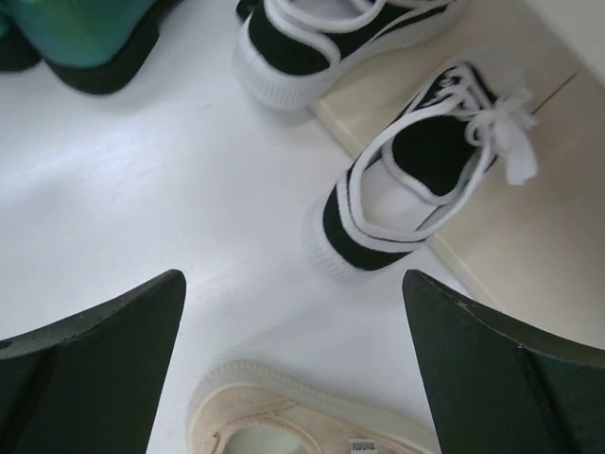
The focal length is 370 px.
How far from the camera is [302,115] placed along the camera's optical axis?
0.34 meters

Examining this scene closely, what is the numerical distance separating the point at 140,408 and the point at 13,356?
0.05m

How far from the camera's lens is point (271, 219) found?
32.3 cm

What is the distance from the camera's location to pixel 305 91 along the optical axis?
0.959ft

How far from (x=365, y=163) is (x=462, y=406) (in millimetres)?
158

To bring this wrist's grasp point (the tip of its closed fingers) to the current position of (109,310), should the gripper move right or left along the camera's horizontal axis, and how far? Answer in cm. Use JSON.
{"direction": "left", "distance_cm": 4.8}

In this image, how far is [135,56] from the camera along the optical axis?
31.5 cm

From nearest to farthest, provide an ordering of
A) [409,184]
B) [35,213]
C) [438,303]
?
[438,303]
[409,184]
[35,213]

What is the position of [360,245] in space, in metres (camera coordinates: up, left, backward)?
(-0.009, -0.036, -0.230)

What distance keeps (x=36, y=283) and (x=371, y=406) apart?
0.29 m

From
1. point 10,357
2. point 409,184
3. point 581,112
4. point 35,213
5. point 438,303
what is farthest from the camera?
point 581,112

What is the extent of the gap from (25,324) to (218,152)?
0.20 metres

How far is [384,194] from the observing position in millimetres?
273

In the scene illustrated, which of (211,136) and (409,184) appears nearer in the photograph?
(409,184)

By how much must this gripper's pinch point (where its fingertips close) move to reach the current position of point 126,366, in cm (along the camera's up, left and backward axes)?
(-1.7, 4.4, 5.0)

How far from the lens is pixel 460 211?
321 mm

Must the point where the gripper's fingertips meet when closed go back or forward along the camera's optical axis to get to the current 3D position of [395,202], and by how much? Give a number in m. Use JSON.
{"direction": "forward", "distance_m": 0.123}

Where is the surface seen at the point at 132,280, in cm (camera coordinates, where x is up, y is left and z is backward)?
(-4.1, 13.7, -29.8)

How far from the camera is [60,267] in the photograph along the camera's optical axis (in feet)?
0.96

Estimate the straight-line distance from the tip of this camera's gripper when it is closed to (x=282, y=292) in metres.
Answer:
0.17

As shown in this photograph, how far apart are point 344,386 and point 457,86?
0.803 ft

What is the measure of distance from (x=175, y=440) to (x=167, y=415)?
1.9cm

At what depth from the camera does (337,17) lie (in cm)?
25.3

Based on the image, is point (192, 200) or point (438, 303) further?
point (192, 200)

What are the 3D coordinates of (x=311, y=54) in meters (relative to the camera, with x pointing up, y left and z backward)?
(0.123, -0.006, -0.258)

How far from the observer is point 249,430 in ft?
0.76

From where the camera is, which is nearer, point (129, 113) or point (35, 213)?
point (35, 213)
